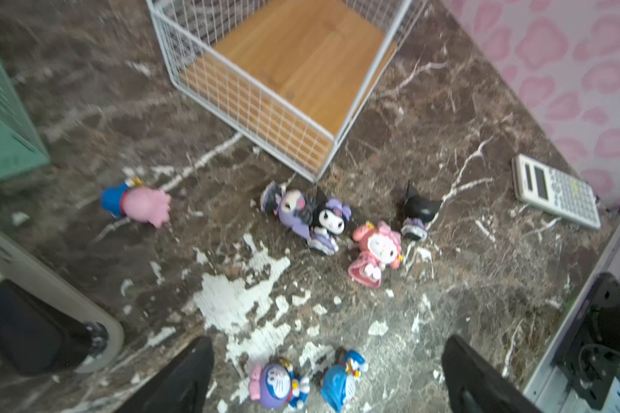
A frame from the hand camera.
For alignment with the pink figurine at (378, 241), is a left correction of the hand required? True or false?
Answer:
false
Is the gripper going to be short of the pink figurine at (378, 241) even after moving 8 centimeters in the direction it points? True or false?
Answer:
true
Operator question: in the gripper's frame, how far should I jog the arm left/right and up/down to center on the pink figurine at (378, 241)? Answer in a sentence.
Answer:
Move the gripper 5.3 centimeters to the right and 6.0 centimeters down.
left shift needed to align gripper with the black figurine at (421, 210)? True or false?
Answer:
false
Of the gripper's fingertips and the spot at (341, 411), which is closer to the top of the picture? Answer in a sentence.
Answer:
The gripper's fingertips are closer to the top edge than the spot at (341, 411).
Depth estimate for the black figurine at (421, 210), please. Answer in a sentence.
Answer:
Measured from the camera, the black figurine at (421, 210) is 30.5 centimeters away.
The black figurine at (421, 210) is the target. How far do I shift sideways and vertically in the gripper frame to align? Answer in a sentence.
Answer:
The gripper should go 11.4 centimeters to the right and 5.3 centimeters down.
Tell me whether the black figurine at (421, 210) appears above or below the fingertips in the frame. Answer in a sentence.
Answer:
In the frame, the black figurine at (421, 210) is above the fingertips.
